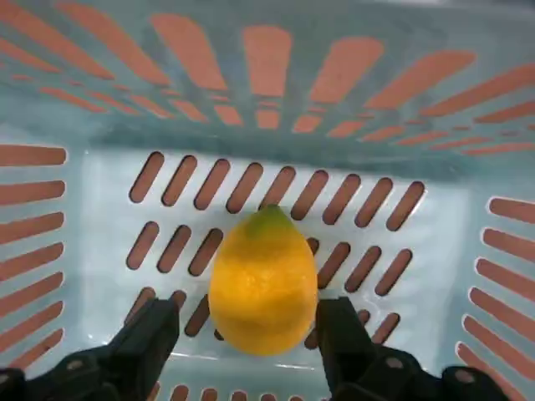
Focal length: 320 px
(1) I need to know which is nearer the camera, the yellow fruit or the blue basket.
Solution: the blue basket
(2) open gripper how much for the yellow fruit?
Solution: ~6.0 cm
